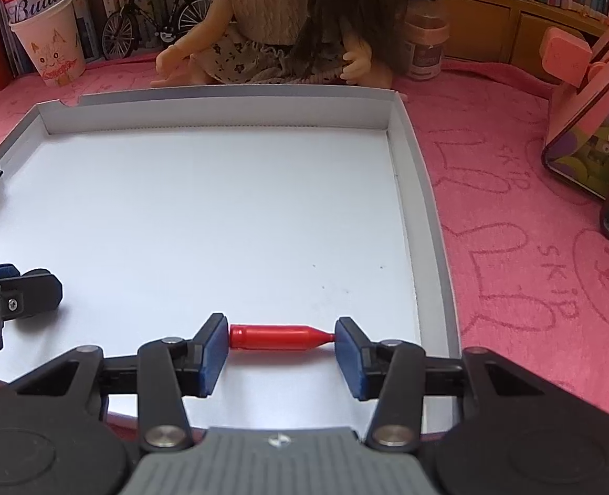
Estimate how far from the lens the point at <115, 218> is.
about 225 mm
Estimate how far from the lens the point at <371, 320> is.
about 186 mm
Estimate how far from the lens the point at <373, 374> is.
about 97 mm
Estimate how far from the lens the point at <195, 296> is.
about 193 mm
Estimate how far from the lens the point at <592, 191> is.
about 238 mm
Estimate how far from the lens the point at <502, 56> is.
about 352 mm
